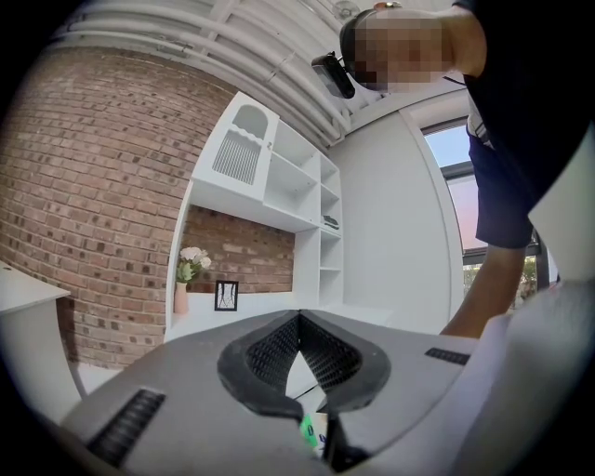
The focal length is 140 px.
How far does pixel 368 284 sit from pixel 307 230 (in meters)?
0.74

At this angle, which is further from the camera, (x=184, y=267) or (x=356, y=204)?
(x=356, y=204)

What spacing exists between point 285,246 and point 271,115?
0.96 meters

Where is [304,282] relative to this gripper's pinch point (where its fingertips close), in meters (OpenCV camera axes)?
(0.025, 0.254, 0.821)

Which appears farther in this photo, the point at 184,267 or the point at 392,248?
the point at 392,248

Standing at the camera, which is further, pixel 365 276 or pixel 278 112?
pixel 278 112

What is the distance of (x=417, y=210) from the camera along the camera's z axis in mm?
967

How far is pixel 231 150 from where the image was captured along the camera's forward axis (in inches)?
21.48

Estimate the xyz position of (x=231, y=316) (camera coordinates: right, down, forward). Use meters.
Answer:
(-0.347, 0.407, 0.622)

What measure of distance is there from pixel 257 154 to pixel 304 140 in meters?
0.54

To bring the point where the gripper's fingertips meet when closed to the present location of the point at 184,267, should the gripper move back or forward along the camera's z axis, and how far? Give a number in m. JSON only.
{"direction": "forward", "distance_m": 0.399}

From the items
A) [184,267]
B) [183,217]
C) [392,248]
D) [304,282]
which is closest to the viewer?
[183,217]

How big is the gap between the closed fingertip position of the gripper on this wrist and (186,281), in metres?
0.68

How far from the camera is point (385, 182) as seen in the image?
120.5 centimetres

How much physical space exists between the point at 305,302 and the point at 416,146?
5.822 feet

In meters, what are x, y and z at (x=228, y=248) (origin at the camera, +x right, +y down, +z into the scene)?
(-0.438, 0.070, 0.804)

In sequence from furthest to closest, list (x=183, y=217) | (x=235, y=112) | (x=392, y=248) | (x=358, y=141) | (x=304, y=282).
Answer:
(x=358, y=141) > (x=392, y=248) > (x=304, y=282) > (x=235, y=112) > (x=183, y=217)

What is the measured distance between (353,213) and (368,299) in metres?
0.85

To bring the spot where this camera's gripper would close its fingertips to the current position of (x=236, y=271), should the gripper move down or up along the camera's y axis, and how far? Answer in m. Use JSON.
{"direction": "down", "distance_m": 0.163}

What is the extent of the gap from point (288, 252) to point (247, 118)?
0.96 meters

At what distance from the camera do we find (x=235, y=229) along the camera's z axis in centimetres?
85.1

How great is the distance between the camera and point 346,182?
1523 millimetres

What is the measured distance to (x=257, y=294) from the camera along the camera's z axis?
783 millimetres

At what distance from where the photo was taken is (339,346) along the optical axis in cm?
6.2

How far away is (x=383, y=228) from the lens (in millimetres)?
1150

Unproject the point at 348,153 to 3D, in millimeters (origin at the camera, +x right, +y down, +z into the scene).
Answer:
(621, -1071, 1587)

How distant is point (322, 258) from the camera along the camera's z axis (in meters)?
1.20
